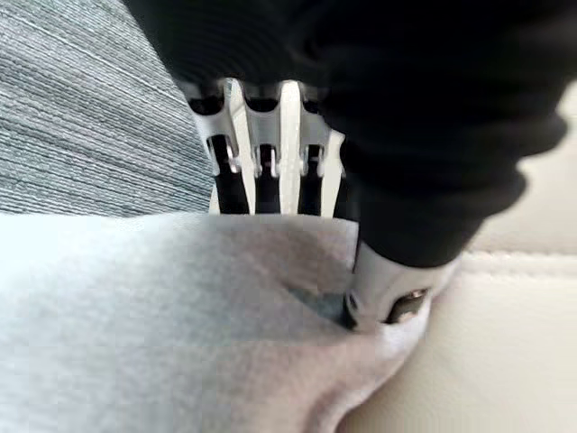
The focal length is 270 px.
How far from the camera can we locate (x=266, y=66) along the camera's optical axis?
6.7 centimetres

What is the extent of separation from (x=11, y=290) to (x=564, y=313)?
0.16m

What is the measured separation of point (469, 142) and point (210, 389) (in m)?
0.09

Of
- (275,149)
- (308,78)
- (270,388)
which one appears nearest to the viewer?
(308,78)

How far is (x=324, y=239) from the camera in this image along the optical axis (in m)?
0.10

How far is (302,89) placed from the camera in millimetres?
107

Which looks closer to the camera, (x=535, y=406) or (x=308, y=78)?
(x=308, y=78)

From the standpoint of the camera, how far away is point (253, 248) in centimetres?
9.8

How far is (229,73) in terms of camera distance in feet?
0.24

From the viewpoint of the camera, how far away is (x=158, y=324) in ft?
0.27

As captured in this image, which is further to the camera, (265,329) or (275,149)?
(275,149)

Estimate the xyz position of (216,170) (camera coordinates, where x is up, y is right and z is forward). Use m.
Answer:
(0.024, -0.036, 0.123)

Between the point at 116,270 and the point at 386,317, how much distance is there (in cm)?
8.2

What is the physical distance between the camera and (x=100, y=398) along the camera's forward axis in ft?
0.23

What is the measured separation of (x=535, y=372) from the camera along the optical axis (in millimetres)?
84

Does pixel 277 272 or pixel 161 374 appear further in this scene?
pixel 277 272

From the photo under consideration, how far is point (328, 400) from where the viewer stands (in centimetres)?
8.9

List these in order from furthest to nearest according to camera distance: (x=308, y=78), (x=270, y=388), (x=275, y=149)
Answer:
(x=275, y=149) → (x=270, y=388) → (x=308, y=78)

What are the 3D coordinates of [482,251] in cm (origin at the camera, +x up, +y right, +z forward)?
(-1.0, 6.8, 10.0)

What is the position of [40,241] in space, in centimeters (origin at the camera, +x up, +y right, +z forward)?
(-0.5, -7.9, 8.3)

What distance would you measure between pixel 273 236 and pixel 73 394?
0.07 m

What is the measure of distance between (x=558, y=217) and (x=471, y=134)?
0.08 metres
